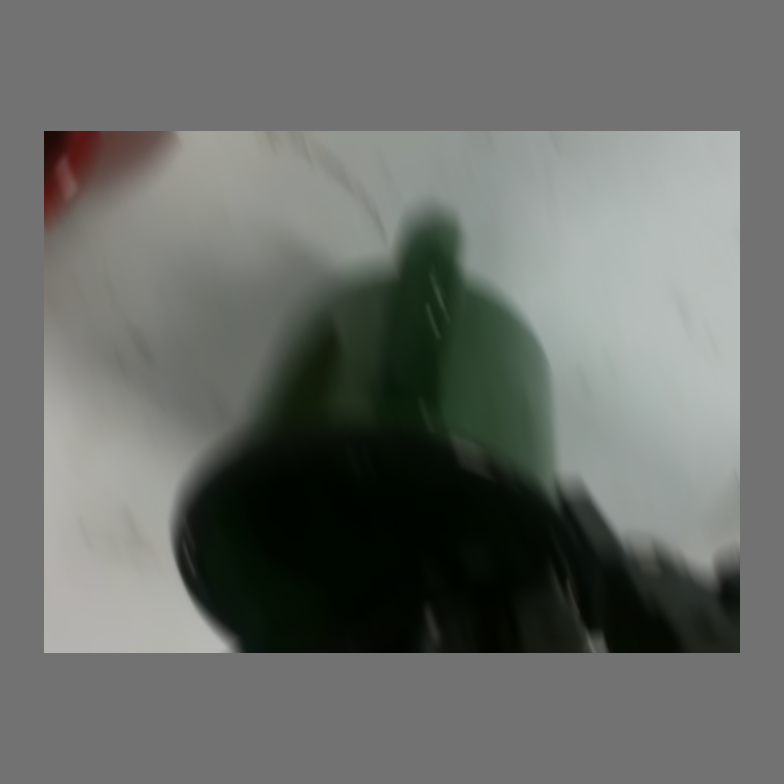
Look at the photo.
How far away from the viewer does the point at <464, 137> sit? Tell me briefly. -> Looks like 10.5 inches.
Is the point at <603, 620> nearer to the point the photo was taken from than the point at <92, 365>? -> Yes.
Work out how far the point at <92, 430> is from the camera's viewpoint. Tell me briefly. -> About 12.4 inches.
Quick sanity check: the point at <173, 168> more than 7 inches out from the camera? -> Yes.
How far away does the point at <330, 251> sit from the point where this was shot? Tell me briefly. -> Around 11.2 inches.
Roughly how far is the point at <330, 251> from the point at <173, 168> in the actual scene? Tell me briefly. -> Roughly 2.3 inches.
